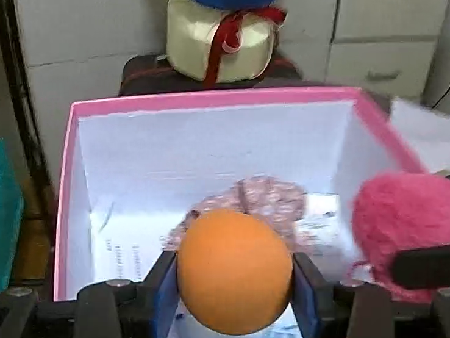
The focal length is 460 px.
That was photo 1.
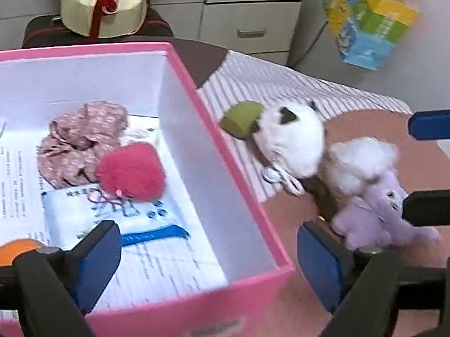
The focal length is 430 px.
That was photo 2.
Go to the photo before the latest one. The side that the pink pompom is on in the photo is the right.
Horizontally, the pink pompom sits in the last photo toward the left.
